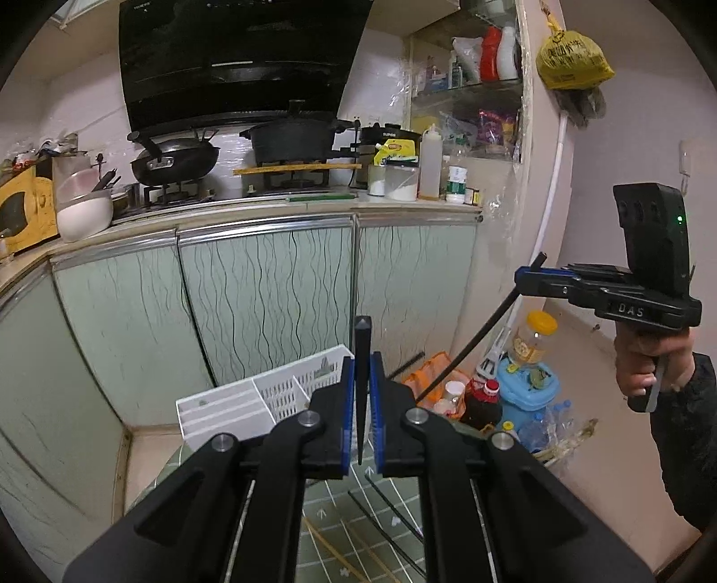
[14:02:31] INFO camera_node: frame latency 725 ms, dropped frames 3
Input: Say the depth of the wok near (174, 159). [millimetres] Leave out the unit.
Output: 585
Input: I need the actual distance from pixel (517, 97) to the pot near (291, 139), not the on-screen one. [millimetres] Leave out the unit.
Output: 737
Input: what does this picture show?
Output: a cluttered kitchen where two grippers, one in the foreground and one held by a hand on the right, are handling dark sticks.
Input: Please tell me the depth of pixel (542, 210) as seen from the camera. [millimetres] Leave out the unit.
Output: 690
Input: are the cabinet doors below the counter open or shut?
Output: they look shut.
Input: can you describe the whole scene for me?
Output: it's a kitchen seen through a wide lens, with cookware on a stove under a dark range hood and frosted cabinet doors below. a gripper in the foreground holds a thin black stick over a white divided rack on a green tiled surface. on the right, a hand in a dark sleeve holds another gripper device, near a cluster of bottles and jars.
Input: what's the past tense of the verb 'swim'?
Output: the past tense of 'swim' is 'swam'.
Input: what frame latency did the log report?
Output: 725 ms
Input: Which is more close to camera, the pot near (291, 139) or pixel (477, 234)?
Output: pot near (291, 139)
